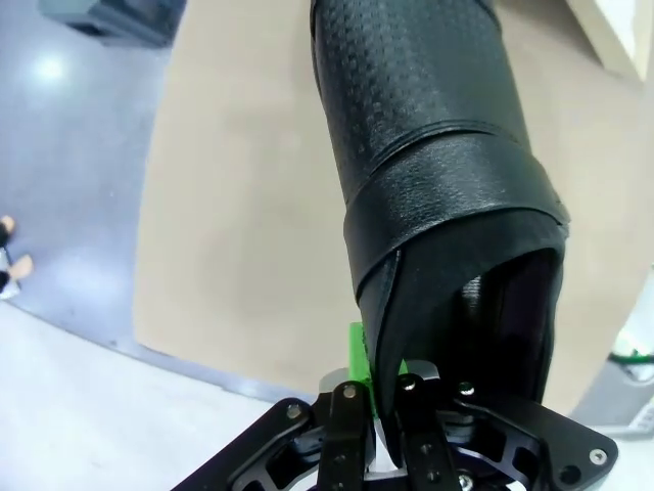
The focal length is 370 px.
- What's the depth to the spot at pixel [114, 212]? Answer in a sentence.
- The spot at pixel [114, 212] appears at a camera distance of 1213 millimeters.
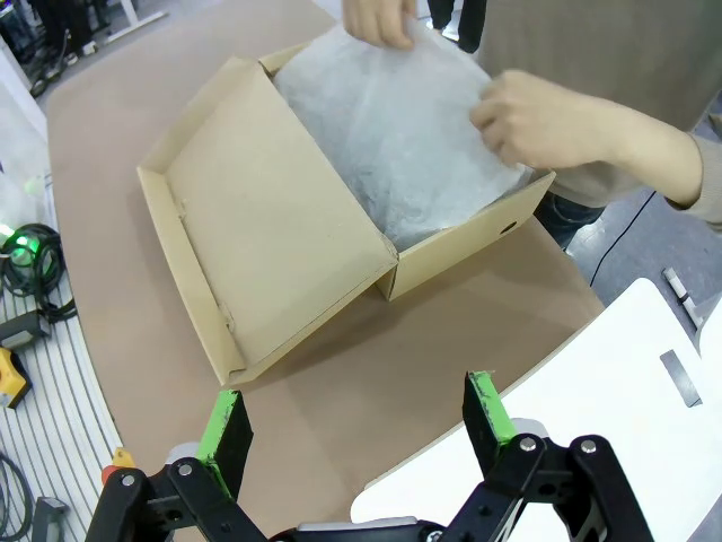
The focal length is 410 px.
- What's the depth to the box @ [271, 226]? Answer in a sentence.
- The box @ [271, 226] appears at a camera distance of 432 millimeters.
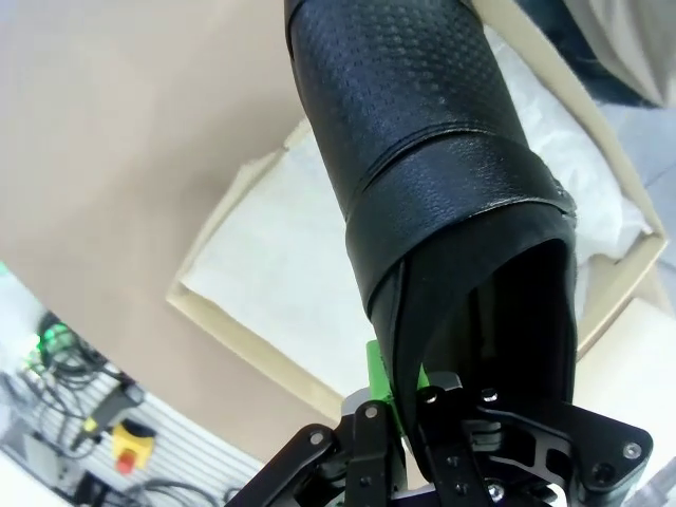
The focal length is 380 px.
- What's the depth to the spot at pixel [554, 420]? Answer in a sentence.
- The spot at pixel [554, 420] appears at a camera distance of 88 millimeters.
